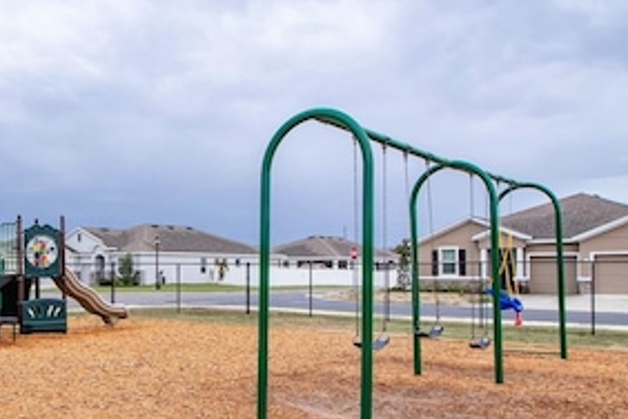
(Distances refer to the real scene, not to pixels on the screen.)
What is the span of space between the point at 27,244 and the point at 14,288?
3.71 feet

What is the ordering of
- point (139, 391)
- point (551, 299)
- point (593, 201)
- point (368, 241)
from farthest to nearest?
point (593, 201), point (551, 299), point (139, 391), point (368, 241)

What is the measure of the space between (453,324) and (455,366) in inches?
317

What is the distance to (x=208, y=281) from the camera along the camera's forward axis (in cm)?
5495

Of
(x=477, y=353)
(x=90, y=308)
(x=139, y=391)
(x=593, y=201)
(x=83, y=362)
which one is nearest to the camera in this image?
(x=139, y=391)

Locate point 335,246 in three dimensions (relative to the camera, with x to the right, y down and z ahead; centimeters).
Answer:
(185, 420, 7405)

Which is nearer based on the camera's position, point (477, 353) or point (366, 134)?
point (366, 134)

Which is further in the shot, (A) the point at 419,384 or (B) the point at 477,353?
(B) the point at 477,353

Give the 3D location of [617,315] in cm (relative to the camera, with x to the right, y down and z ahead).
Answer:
(940, 351, 2346)

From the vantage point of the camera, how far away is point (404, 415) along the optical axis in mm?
7006

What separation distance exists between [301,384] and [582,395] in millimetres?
3270

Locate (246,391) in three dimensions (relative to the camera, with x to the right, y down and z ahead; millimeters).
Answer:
(-838, 2216, 7935)

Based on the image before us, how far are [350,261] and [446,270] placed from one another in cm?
2721

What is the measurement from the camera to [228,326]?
17009 millimetres

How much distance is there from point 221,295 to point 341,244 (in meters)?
41.4

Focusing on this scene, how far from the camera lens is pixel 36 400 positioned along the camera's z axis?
22.9 feet

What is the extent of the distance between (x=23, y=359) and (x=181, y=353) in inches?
107

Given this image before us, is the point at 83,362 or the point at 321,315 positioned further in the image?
the point at 321,315

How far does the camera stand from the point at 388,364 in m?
10.8

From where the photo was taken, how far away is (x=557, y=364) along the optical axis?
11253 millimetres

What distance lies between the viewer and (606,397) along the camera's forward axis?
844 cm

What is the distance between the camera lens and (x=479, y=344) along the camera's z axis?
34.5 feet

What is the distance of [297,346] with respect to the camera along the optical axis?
12819 mm
